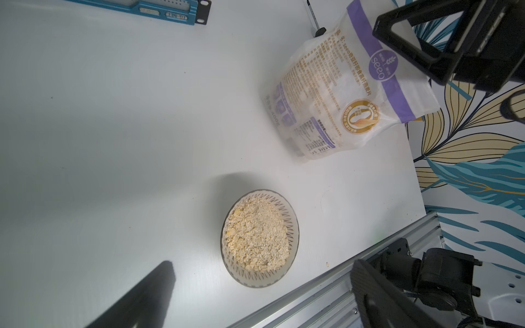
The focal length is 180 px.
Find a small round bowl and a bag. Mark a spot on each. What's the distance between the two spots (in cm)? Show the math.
Small round bowl: pixel (256, 279), depth ≈ 23.5 cm
Bag: pixel (347, 89), depth ≈ 22.9 cm
Gap in the image plane ≈ 25.3 cm
Depth gap = 23.5 - 22.9 = 0.6 cm
Distance = √(gap in the image plane² + depth gap²) = √(25.3² + 0.6²) = 25.3 cm
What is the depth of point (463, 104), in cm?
50.0
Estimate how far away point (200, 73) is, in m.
0.30
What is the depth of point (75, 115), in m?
0.22
